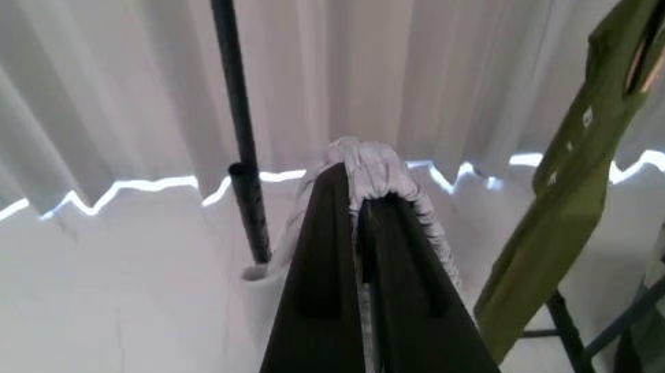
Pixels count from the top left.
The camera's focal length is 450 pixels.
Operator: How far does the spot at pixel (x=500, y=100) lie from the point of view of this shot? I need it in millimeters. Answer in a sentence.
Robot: The spot at pixel (x=500, y=100) has a depth from the camera of 1324 mm.
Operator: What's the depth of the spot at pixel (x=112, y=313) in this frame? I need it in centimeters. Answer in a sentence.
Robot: The depth of the spot at pixel (x=112, y=313) is 122.2 cm.
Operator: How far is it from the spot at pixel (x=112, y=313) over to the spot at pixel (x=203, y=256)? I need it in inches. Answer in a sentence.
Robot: The estimated distance from the spot at pixel (x=203, y=256) to the spot at pixel (x=112, y=313) is 11.6 in.
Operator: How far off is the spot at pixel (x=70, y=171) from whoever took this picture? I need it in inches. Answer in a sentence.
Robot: The spot at pixel (x=70, y=171) lies at roughly 52.8 in from the camera.
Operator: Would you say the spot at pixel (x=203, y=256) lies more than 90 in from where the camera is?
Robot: no
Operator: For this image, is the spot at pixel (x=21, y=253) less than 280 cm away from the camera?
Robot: yes
